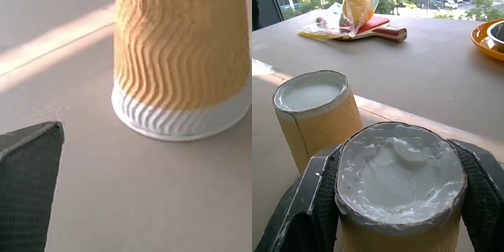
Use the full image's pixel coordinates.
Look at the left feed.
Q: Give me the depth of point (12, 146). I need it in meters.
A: 0.082 meters.
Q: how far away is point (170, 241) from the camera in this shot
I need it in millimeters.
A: 200 millimeters.
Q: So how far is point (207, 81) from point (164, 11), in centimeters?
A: 4.1 centimeters.
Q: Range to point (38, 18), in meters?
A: 0.339 meters.
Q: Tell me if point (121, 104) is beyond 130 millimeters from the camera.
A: Yep.
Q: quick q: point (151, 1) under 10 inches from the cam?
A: Yep.
